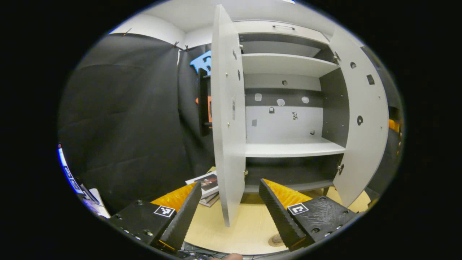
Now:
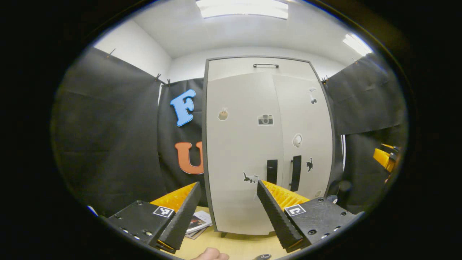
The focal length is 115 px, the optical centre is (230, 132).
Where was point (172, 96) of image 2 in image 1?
[191, 58]
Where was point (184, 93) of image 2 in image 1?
[203, 54]
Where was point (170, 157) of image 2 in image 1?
[190, 112]
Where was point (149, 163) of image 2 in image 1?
[169, 120]
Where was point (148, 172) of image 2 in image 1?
[167, 129]
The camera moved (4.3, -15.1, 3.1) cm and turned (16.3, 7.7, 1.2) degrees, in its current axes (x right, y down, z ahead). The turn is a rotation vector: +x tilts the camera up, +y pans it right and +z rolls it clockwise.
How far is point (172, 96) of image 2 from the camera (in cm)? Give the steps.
In image 1: (191, 58)
Lens distortion: too large to triangulate
Estimated depth ~ 102.0 cm
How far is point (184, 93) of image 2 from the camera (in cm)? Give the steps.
In image 1: (203, 54)
Lens distortion: too large to triangulate
Estimated depth ~ 101.2 cm
